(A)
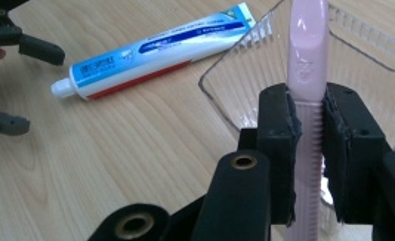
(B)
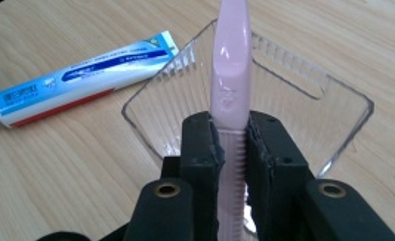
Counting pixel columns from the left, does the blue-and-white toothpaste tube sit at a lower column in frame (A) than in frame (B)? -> no
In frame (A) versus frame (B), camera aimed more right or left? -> left
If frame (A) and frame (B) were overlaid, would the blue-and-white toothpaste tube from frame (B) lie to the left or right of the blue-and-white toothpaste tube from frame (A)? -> left
